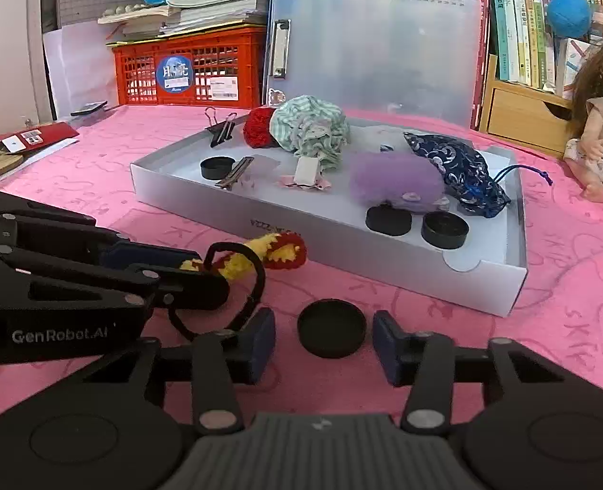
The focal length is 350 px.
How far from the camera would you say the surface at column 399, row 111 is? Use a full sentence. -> Measured from the camera, the surface at column 399, row 111 is 18.9 inches away.
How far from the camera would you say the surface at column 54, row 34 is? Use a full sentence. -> Measured from the camera, the surface at column 54, row 34 is 19.0 inches away.
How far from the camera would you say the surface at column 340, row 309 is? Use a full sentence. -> Measured from the camera, the surface at column 340, row 309 is 6.9 inches away.
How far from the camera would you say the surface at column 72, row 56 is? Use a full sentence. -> Measured from the camera, the surface at column 72, row 56 is 21.2 inches away.
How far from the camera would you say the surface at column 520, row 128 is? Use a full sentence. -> Measured from the camera, the surface at column 520, row 128 is 16.5 inches away.
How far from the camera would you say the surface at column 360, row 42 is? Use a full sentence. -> Measured from the camera, the surface at column 360, row 42 is 18.1 inches away.
